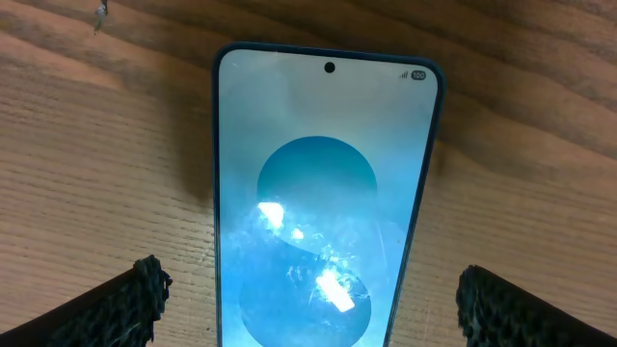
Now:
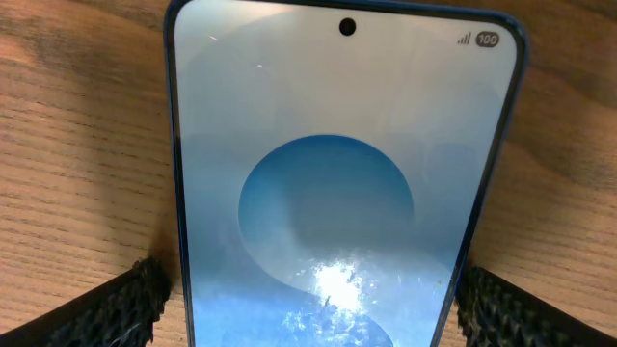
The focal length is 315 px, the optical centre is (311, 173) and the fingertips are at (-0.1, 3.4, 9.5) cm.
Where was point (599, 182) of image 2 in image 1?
[508, 170]
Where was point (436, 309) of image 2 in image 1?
[397, 262]
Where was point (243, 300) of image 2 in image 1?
[258, 257]
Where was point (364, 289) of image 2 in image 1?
[345, 247]
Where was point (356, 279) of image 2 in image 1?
[338, 239]
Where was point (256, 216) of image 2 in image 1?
[269, 192]
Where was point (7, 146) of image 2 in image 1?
[93, 144]
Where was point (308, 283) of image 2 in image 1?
[305, 243]
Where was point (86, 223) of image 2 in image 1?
[145, 200]
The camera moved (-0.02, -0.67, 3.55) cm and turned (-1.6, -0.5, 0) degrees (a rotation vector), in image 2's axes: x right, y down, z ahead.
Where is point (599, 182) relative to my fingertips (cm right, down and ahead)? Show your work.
Match in image 1: (508, 170)
Lens distortion: small
Without the rotation = (508, 170) rotated by (1.6, 0.5, 0) degrees = (512, 161)
Shift in x = 512 − 599 = -87 px
Pixels from centre = 512 − 311 = 201 px
Depth = (focal length × move right − pixels from centre × move ahead) ÷ shift = (315 × (-0.02) − 201 × 3.55) ÷ (-87) = (-6.3 − 713.55) ÷ (-87) = -719.85 ÷ (-87) = 8.3 cm
Right of the camera = (x − centre x) × depth ÷ focal length = (599 − 311) × 8.3 ÷ 315 = 7.6 cm
Down from the camera = (y − centre y) × depth ÷ focal length = (182 − 173) × 8.3 ÷ 315 = 0.2 cm
From the fingertips = (right, down, depth) − fingertips = (7.6, 0.2, 8.3) − (-0.1, 3.4, 9.5) = (7.7, -3.2, -1.2) cm
Between the fingers? no
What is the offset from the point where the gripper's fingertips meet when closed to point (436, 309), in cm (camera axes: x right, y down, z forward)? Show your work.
Match in image 1: (397, 262)
Lens distortion: small
Without the rotation = (397, 262) rotated by (1.6, 0.5, 0) degrees = (399, 253)
Shift in y = 253 − 309 = -56 px
Pixels from centre = 253 − 173 = 80 px
Depth = (focal length × move down − pixels from centre × move ahead) ÷ shift = (315 × (-0.67) − 80 × 3.55) ÷ (-56) = (-211.05 − 284) ÷ (-56) = -495.05 ÷ (-56) = 8.8 cm
Right of the camera = (x − centre x) × depth ÷ focal length = (436 − 311) × 8.8 ÷ 315 = 3.5 cm
Down from the camera = (y − centre y) × depth ÷ focal length = (309 − 173) × 8.8 ÷ 315 = 3.8 cm
From the fingertips = (right, down, depth) − fingertips = (3.5, 3.8, 8.8) − (-0.1, 3.4, 9.5) = (3.6, 0.4, -0.7) cm
Between the fingers? maybe
